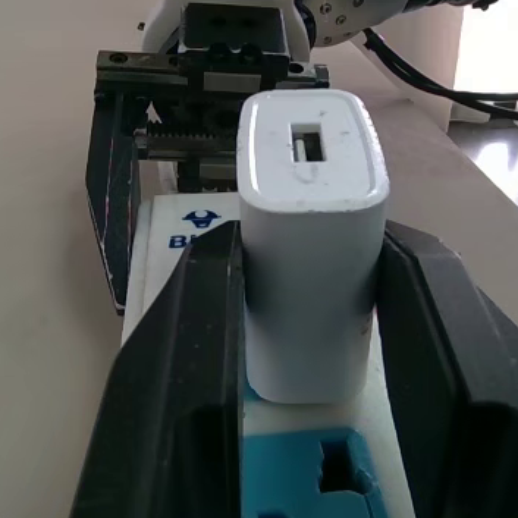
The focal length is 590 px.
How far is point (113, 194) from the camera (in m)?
0.16
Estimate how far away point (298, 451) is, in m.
0.10
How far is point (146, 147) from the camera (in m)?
0.19
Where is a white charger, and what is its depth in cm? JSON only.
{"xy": [313, 181], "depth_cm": 8.9}
